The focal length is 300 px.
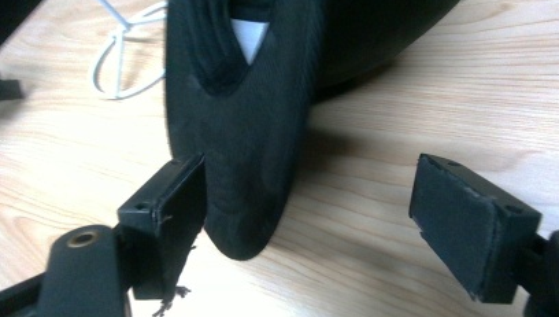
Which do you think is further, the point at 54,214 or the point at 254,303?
the point at 54,214

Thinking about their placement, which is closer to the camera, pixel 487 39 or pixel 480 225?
pixel 480 225

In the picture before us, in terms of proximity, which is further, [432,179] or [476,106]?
[476,106]

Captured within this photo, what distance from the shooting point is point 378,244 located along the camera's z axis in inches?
5.53

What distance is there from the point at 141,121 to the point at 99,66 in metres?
0.13

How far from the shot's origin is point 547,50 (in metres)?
0.15

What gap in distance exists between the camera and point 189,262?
6.78 inches

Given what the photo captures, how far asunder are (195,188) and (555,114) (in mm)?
166

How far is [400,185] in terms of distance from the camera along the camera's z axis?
150 mm

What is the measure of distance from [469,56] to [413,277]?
5.03 inches

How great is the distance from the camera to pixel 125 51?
32.3 cm

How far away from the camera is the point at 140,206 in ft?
0.22

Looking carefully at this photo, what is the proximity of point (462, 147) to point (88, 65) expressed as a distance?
0.38 m

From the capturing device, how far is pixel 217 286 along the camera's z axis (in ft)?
0.52

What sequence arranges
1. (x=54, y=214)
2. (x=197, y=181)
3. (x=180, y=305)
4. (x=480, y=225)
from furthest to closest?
(x=54, y=214) > (x=180, y=305) > (x=197, y=181) > (x=480, y=225)

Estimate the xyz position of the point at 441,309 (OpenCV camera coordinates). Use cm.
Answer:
(6.6, 6.1, 12.0)

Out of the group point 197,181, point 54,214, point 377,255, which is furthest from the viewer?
point 54,214

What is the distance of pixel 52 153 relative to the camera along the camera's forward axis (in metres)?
0.28

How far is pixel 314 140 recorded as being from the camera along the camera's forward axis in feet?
0.59

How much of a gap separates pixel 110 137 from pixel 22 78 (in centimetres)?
25.6

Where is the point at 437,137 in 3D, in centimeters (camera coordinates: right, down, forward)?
(8.2, -1.1, 15.5)

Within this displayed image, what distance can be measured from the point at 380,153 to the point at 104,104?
0.26m

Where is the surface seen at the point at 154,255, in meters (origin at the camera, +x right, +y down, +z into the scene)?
(-0.028, 0.022, 0.067)
